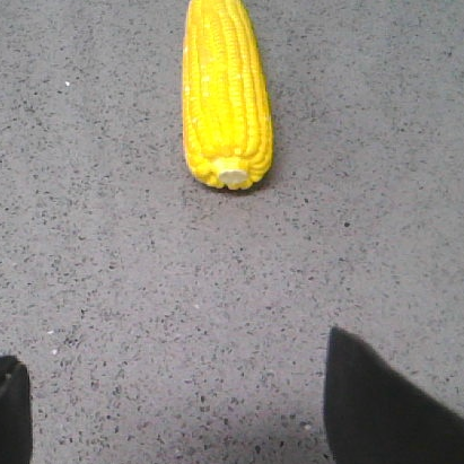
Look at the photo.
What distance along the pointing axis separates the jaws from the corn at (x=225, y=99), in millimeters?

~221 mm

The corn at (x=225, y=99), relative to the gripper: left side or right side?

Right

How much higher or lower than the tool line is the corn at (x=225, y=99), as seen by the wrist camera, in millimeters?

Up: 35 mm

